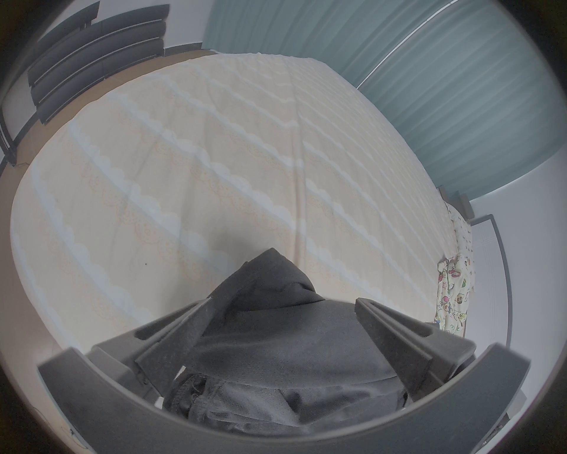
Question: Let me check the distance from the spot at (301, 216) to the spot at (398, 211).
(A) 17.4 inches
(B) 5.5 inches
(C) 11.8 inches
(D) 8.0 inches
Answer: C

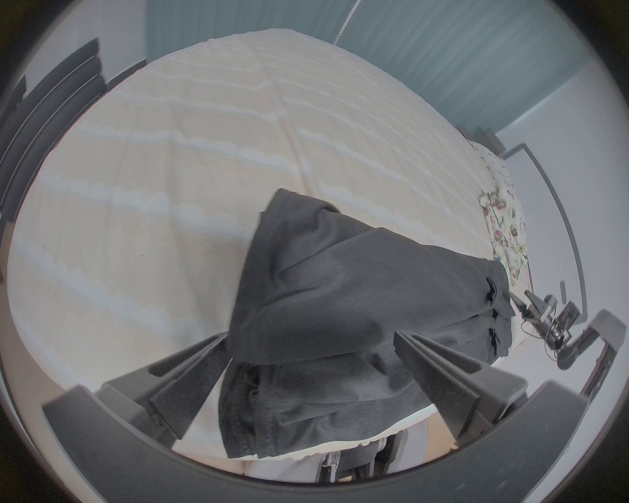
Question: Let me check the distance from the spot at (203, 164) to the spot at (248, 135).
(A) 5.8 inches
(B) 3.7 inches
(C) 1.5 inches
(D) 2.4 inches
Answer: D

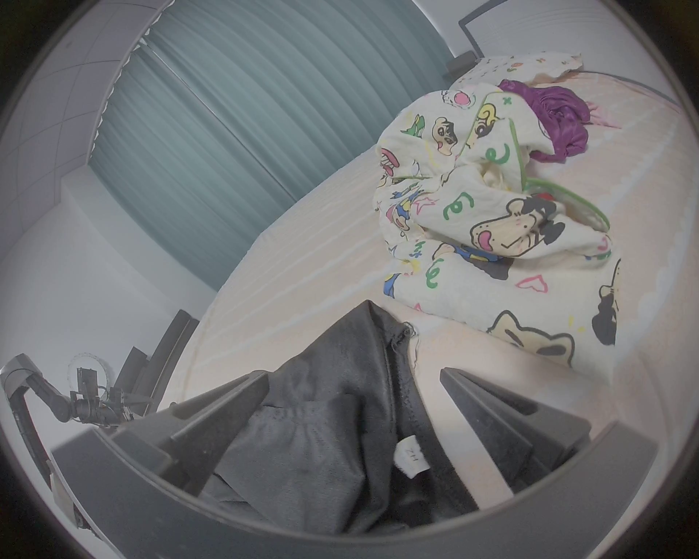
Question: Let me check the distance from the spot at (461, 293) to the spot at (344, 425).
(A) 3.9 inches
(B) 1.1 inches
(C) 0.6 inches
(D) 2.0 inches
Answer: A

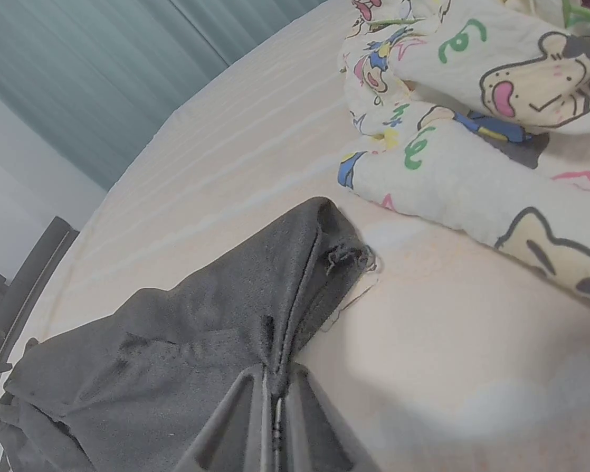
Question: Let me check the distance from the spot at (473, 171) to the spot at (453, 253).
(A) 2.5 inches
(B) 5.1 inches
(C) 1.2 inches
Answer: C

